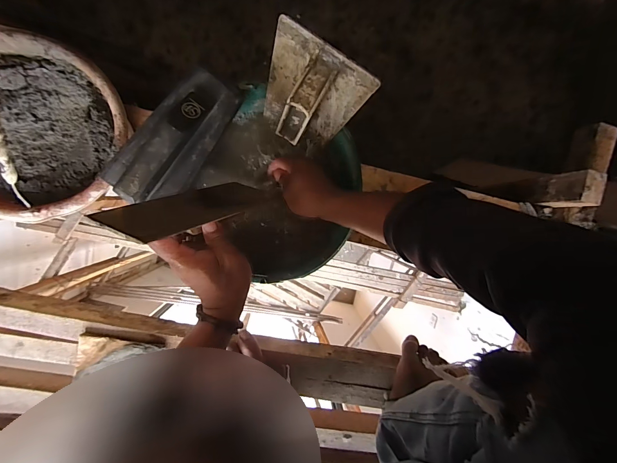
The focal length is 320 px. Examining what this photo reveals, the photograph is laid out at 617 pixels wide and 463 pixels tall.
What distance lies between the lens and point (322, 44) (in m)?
0.318

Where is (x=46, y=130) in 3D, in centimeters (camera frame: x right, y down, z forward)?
(-36.7, -14.1, 45.1)

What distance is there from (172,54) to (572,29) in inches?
76.81

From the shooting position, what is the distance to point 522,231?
0.934 ft

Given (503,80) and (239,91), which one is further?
(503,80)

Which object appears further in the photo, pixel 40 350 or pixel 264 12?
pixel 264 12

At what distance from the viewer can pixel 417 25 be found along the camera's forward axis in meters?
1.493

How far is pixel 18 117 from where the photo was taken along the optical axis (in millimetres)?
440

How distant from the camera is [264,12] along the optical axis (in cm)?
144.9

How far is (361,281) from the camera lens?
211.1 centimetres

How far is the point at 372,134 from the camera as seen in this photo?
5.066 ft

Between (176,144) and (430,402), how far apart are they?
0.412 metres

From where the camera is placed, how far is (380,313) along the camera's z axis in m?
2.226

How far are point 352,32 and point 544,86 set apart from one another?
1064 millimetres

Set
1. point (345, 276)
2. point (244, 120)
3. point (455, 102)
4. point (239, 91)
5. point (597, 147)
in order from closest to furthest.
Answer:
point (239, 91) → point (244, 120) → point (597, 147) → point (455, 102) → point (345, 276)

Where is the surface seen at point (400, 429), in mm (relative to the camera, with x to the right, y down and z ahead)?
(115, 249, 405)

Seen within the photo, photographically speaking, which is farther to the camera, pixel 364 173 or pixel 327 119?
pixel 364 173

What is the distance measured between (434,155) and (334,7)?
0.869m

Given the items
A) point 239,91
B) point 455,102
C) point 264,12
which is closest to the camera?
point 239,91

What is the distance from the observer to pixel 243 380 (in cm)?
36.9

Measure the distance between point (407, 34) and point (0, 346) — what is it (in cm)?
175.5

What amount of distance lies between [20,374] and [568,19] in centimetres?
246.1

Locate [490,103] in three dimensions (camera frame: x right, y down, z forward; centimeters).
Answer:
(89.4, -62.8, 158.8)
